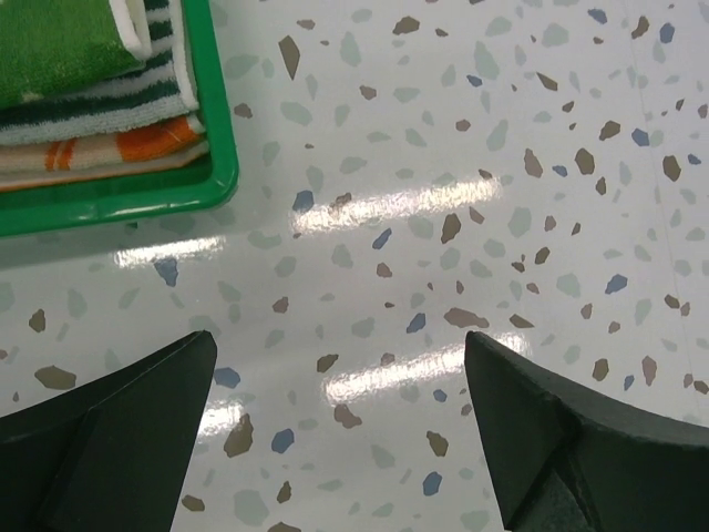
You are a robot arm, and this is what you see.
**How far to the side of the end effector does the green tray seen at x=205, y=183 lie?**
2.4 inches left

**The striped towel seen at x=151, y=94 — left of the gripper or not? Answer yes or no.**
yes

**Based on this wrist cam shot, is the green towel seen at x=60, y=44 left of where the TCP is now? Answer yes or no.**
yes

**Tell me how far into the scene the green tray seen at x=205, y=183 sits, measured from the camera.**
7.7 inches

